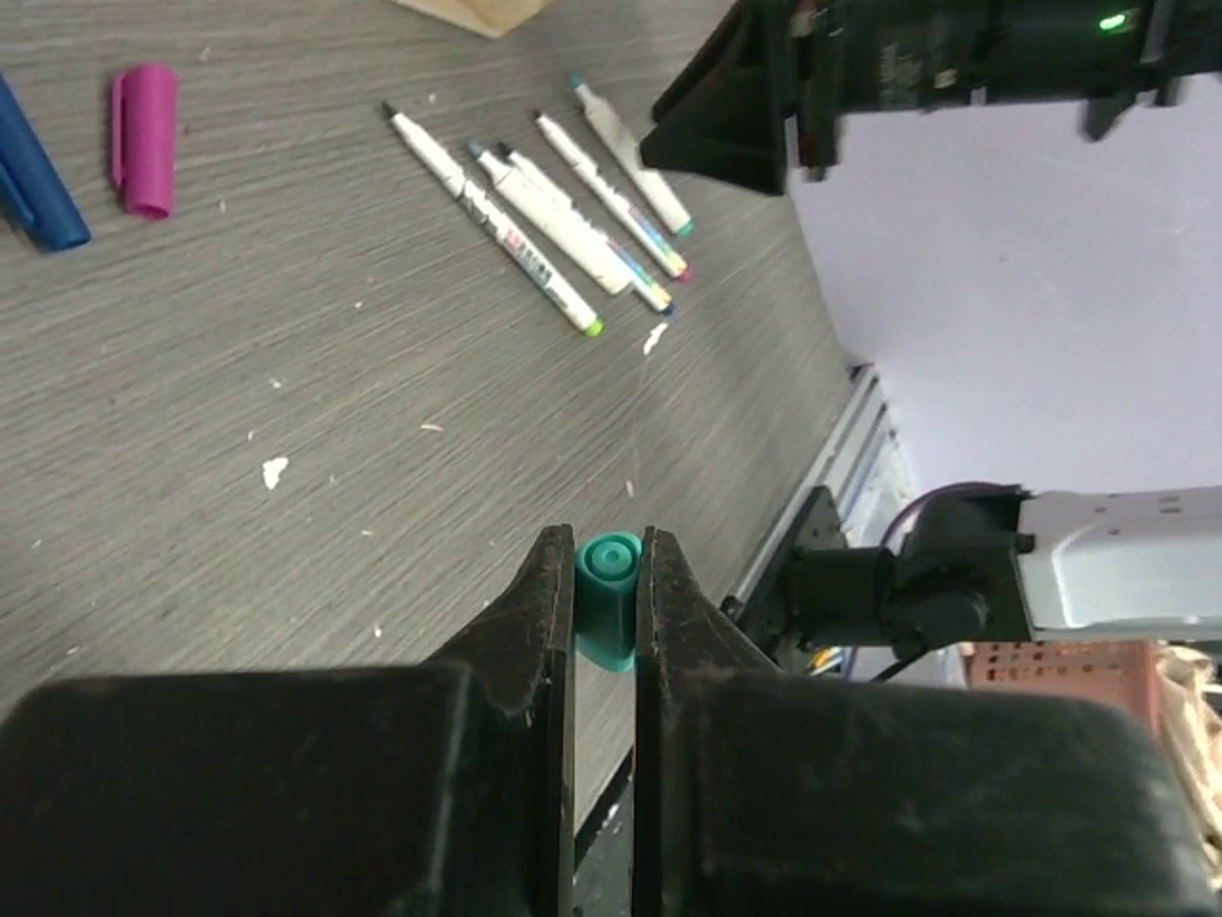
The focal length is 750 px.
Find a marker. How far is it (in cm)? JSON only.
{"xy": [422, 144], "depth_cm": 28.7}
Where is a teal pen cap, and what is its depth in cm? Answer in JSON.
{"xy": [608, 558], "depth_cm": 12.3}
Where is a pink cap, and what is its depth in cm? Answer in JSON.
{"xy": [142, 94], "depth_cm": 20.3}
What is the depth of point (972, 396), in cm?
68.6
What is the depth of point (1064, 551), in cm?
37.6
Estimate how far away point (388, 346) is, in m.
0.268
